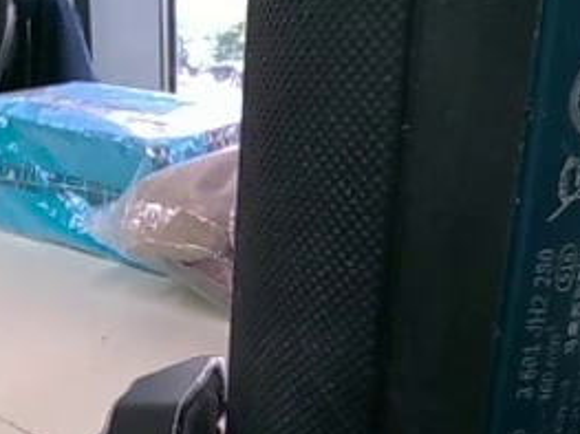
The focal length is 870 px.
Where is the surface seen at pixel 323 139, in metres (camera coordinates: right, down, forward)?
(0.003, -0.006, 0.068)

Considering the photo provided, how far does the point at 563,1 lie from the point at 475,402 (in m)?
0.030

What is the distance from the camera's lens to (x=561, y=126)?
0.064 m

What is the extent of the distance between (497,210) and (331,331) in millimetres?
16

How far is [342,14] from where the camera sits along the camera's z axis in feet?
0.218

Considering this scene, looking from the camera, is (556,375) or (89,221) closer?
(556,375)

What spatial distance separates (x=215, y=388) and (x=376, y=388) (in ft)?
0.075

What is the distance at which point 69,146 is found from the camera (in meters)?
0.565

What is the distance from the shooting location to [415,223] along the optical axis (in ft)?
0.215

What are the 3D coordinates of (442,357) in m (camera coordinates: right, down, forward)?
(0.012, 0.011, 0.066)

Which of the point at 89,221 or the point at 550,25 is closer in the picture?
the point at 550,25

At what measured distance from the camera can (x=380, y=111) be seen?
6.6cm

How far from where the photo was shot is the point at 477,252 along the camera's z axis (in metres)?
0.065

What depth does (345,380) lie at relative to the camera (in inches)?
2.71

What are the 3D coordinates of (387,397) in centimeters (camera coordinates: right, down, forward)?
(0.8, 1.4, 6.8)

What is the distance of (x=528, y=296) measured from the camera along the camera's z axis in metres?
0.065

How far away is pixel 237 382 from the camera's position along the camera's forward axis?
77 mm

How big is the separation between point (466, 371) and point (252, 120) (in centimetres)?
2.7
